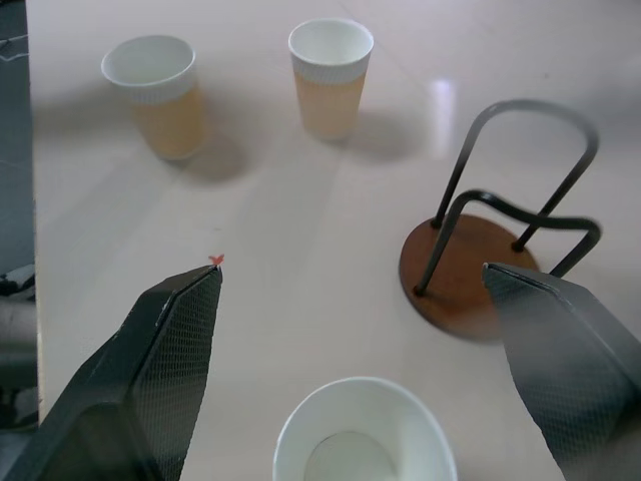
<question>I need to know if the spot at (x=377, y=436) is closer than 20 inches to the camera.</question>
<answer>Yep.</answer>
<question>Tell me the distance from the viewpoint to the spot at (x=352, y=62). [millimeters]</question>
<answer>317 millimeters.</answer>
